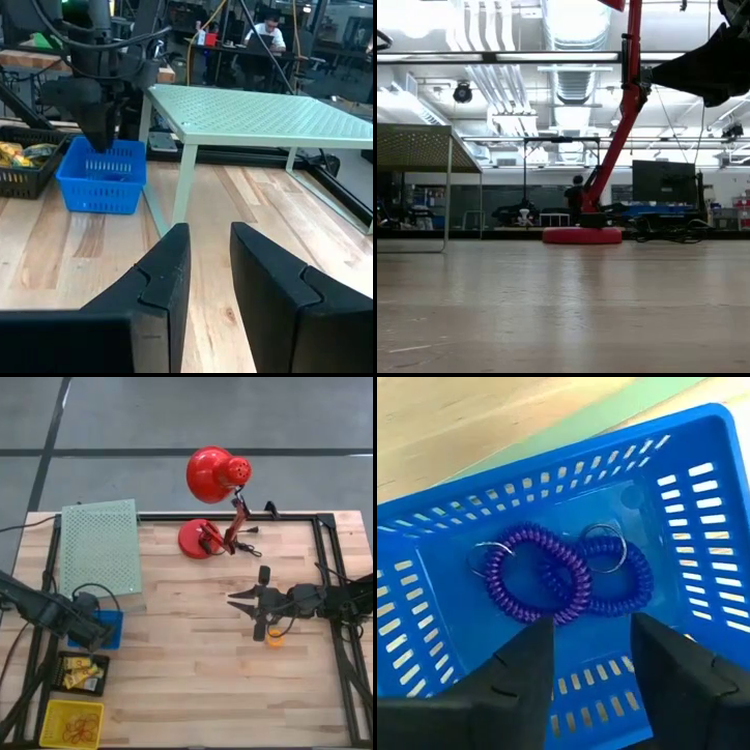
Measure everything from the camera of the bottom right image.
Tell me the along-axis distance from the gripper's tips to the blue basket at (x=716, y=532). Tell me briefly. 3.8 centimetres forward.
side-to-side offset of the blue basket at (x=716, y=532) from fingertips
Tell me briefly. 5.2 centimetres to the right.
What up/down adjustment of the end effector, in its own frame, centers it on the blue basket at (x=716, y=532)? Tell me briefly. 2.1 centimetres up.
